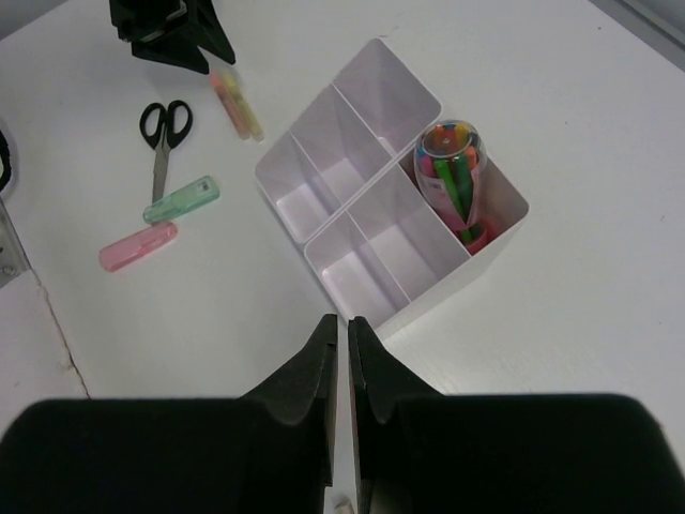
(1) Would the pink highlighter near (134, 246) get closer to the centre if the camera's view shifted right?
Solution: no
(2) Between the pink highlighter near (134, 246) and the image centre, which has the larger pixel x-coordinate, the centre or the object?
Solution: the centre
